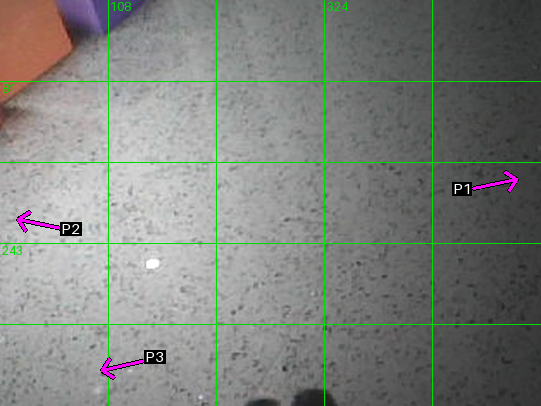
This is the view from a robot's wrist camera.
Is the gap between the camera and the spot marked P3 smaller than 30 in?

Yes

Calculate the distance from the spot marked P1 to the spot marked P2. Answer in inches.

9.6 in

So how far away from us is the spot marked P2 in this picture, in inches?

16.9 in

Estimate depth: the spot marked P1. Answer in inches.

15.1 in

